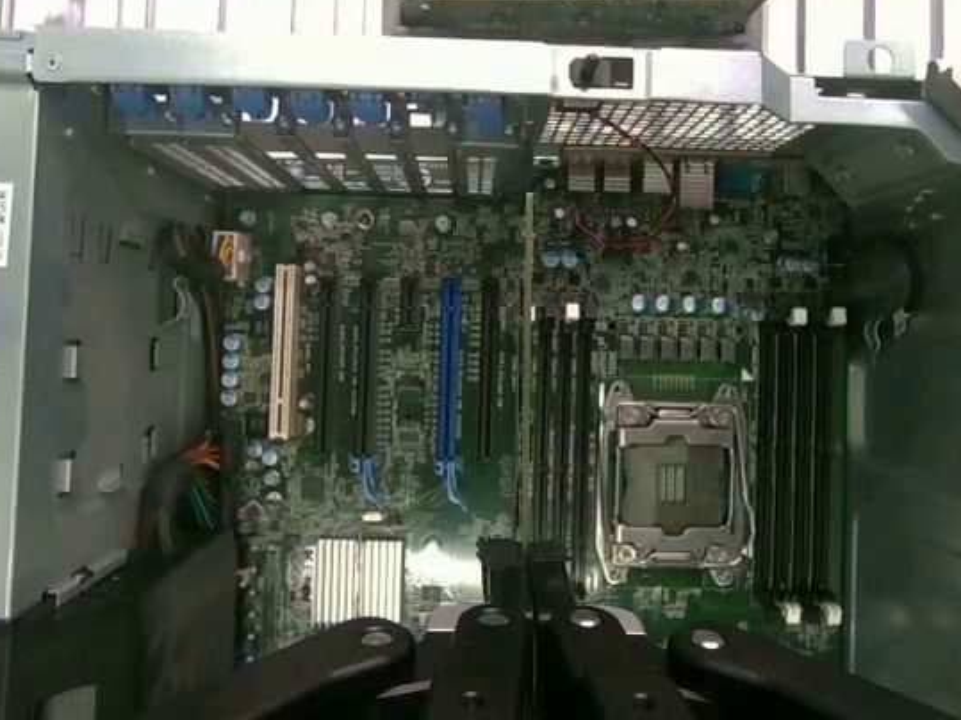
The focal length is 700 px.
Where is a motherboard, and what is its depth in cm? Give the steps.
Pixel: (591, 376)
Opposite edges: (223, 417), (838, 411)
Size in pixels = √((838 - 223)² + (417 - 411)²) = 615 px
Actual size ≈ 31.4 cm
Depth = focal length × actual size / size in pixels = 700 × 31.4 / 615 = 35.7 cm
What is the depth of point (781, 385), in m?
0.359
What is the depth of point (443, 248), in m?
0.361
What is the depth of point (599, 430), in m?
0.356
